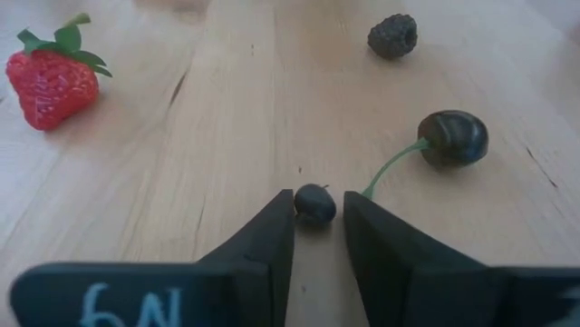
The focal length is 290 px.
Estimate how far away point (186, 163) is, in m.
0.122
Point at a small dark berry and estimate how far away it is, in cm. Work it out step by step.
Position in the image: (314, 204)
Endpoints: (315, 184), (315, 228)
Size in pixels = 228 − 184 = 44 px
Actual size ≈ 1.6 cm
Depth = focal length × actual size / size in pixels = 290 × 1.6 / 44 = 10.5 cm
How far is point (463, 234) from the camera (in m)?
0.105
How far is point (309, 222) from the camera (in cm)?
10.5
